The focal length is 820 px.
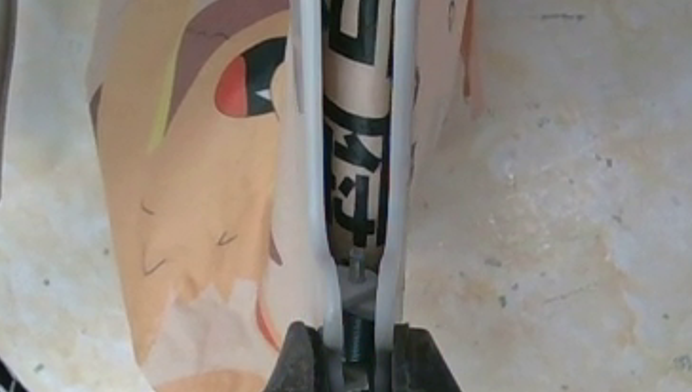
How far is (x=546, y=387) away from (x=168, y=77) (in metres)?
0.19

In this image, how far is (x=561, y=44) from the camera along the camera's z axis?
0.922 feet

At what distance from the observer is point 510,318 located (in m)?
0.32

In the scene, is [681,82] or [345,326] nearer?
[345,326]

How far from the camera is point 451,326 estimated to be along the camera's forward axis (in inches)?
12.97

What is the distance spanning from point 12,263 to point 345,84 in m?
0.28

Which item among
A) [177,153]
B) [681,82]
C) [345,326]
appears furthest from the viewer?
[681,82]

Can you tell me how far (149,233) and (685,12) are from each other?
186 mm

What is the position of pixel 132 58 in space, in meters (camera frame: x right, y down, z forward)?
(-0.066, -0.042, 0.261)

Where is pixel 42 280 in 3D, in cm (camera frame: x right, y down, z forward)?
(-13.0, 3.7, 36.0)

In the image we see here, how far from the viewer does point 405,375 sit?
4.39 inches

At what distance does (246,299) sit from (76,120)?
0.14 metres

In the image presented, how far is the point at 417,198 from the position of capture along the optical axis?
1.024 feet

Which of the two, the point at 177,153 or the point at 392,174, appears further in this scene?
the point at 177,153

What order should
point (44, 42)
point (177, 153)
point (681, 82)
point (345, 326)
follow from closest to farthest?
point (345, 326) < point (177, 153) < point (681, 82) < point (44, 42)

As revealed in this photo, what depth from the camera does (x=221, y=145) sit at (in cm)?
23.3

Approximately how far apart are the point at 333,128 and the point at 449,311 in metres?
0.21

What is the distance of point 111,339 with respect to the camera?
1.197 feet

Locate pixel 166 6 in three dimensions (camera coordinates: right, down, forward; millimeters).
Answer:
(-54, -57, 256)

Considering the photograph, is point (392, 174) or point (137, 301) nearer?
point (392, 174)

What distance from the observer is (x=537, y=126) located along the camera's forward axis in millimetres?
293

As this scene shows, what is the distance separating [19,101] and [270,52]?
0.488 feet

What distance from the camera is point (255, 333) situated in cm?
22.9
